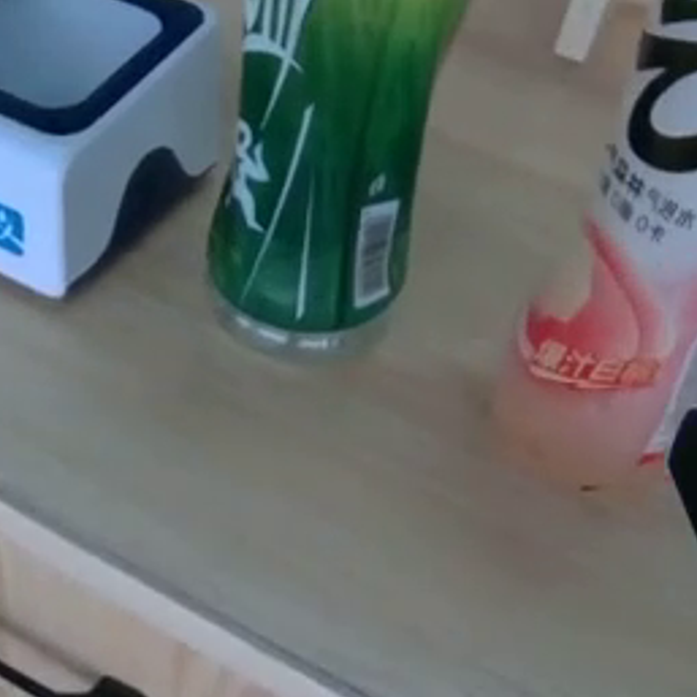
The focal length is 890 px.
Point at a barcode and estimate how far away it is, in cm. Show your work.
Location: (372, 250)
Edge pixels: (367, 306), (380, 201)
Size in the image = sqrt((380 - 367)^2 + (306 - 201)^2) = 106 px
Actual size ≈ 3.5 cm
Distance = focal length * actual size / size in the image = 890 * 3.5 / 106 = 29.4 cm
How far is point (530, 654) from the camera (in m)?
0.264
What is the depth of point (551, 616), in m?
0.271
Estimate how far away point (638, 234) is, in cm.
21.5
